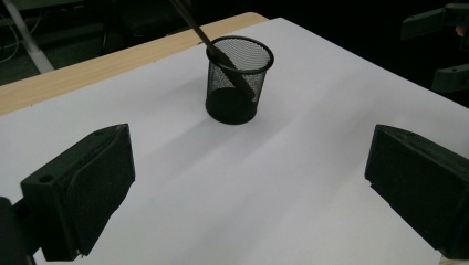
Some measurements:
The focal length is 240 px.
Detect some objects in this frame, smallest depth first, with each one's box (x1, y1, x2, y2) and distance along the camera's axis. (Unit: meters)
- white paper sheet: [0, 19, 469, 265], 0.307 m
- black mesh pen holder: [206, 35, 274, 125], 0.311 m

